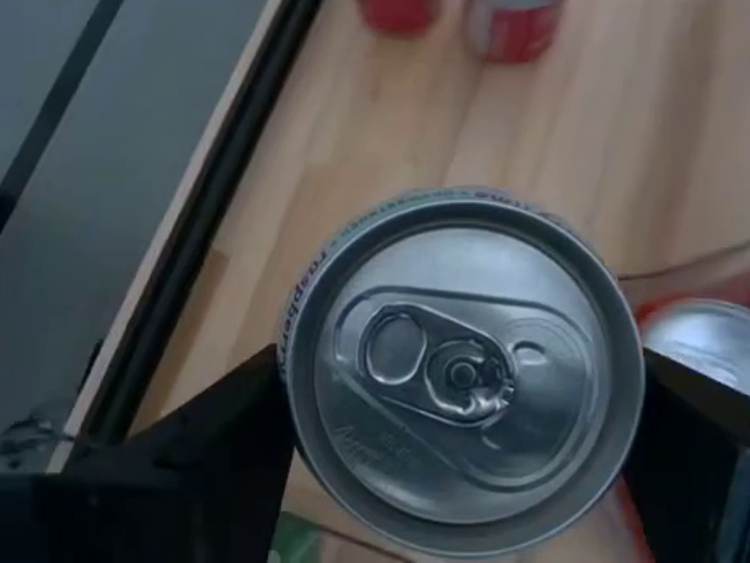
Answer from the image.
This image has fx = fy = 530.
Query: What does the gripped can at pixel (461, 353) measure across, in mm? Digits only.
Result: 58
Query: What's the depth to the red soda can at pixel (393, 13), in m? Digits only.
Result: 0.34
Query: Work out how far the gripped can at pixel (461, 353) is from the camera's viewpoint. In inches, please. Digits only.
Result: 3
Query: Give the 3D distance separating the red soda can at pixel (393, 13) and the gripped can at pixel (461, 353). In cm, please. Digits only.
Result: 32
